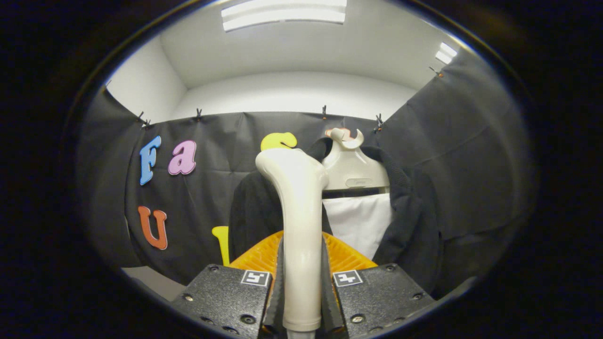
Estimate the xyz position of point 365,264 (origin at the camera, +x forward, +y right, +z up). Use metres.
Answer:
(0.076, 0.040, -0.071)

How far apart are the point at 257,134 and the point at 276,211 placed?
0.64 metres

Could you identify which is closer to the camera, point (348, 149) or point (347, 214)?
point (347, 214)

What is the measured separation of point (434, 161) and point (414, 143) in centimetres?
15.3

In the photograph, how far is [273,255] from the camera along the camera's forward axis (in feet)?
0.31

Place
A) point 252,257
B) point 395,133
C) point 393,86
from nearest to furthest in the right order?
point 252,257, point 395,133, point 393,86

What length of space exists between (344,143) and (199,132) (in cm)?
82.1

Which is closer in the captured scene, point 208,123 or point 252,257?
point 252,257

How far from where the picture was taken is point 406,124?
1.981 ft

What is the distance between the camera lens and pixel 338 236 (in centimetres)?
19.4

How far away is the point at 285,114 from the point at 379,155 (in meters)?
0.69

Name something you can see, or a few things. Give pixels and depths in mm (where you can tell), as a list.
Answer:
- pale hanger (351, 165)
- white panel (360, 221): 204 mm

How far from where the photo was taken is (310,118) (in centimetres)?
82.8

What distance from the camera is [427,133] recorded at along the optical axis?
0.47 m

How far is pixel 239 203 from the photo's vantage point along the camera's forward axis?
229mm

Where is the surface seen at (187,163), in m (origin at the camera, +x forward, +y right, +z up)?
(0.609, -0.617, 0.048)

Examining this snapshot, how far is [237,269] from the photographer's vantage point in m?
0.06

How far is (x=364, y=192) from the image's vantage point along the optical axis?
239mm
